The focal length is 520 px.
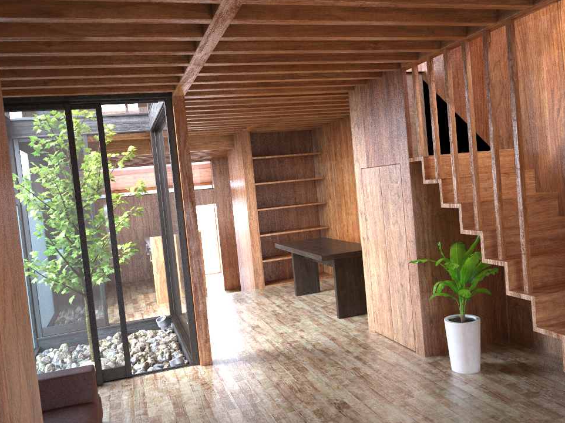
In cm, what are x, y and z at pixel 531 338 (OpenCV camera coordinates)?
(200, 102, 413)

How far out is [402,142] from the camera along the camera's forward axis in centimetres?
413

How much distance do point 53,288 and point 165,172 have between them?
79.9 inches

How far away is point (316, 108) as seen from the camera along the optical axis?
5.87 meters

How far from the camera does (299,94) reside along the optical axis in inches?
194

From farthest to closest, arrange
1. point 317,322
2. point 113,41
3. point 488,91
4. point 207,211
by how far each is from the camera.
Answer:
point 207,211, point 317,322, point 488,91, point 113,41

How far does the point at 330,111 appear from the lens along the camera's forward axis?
6216 millimetres

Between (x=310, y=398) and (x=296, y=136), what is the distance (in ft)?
17.1

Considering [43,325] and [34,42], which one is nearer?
[34,42]

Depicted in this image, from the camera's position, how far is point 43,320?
13.5ft

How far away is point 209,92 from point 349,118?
2.89 meters

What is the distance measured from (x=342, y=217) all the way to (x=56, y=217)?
167 inches

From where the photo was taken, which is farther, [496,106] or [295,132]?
[295,132]

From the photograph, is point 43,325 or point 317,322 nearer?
point 43,325

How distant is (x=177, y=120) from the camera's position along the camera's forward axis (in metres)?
4.36

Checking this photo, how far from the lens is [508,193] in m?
3.85

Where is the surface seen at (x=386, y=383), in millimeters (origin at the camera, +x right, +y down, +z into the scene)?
(739, 1226, 3689)

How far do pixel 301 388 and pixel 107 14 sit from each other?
274 cm

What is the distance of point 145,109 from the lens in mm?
6326

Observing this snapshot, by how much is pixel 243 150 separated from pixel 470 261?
14.8ft

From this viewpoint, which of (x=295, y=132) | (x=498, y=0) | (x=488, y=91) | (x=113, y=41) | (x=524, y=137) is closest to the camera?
(x=498, y=0)

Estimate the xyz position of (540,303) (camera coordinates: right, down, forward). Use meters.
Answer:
(1.48, 0.53, 2.95)

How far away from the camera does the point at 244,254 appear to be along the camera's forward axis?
8.03 metres
